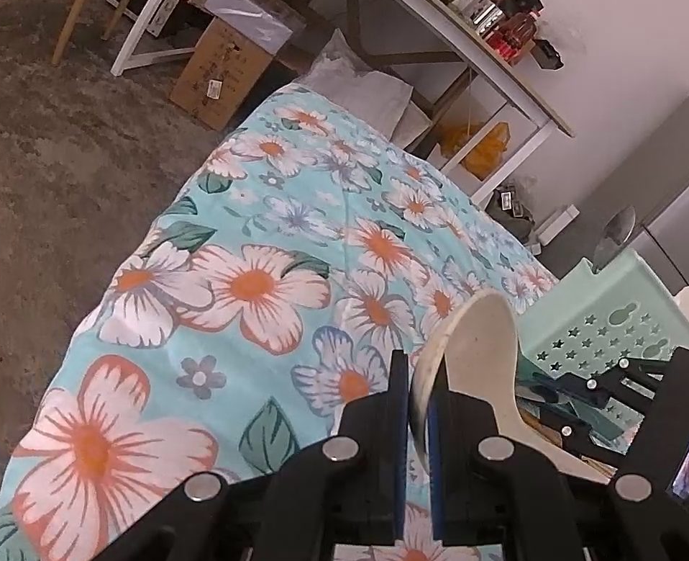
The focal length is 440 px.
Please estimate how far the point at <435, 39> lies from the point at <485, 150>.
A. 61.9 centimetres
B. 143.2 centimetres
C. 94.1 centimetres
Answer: A
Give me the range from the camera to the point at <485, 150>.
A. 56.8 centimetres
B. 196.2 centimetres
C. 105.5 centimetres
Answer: B
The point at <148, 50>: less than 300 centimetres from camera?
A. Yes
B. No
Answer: A
